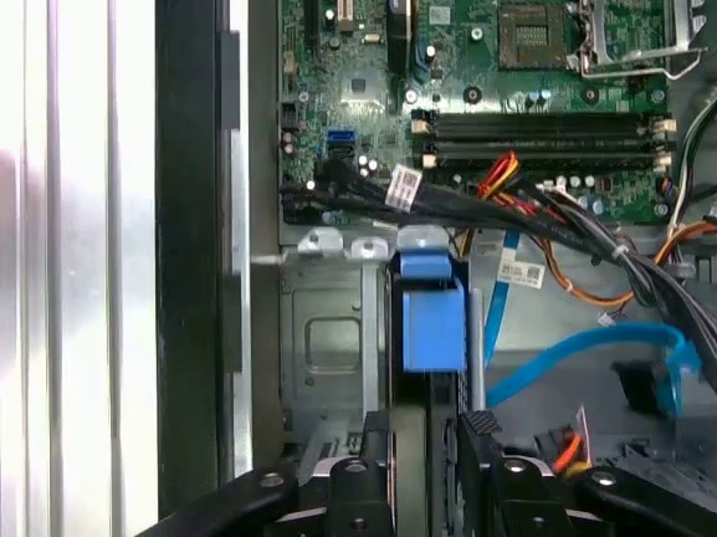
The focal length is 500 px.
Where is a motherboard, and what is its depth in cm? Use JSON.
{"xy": [429, 51], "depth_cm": 29.9}
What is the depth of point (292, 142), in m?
0.301
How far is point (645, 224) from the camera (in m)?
0.313
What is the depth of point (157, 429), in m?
0.147
